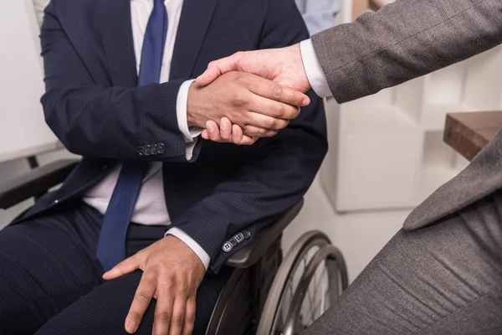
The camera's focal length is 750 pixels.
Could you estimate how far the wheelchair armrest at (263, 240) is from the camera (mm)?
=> 1128 mm
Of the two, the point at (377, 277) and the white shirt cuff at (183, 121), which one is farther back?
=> the white shirt cuff at (183, 121)
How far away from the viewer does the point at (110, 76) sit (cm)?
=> 129.3 cm
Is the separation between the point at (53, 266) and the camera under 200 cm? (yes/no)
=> yes
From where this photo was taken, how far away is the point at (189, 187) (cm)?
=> 125.1 cm
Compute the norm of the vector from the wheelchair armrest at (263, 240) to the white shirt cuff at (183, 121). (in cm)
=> 21.6 cm
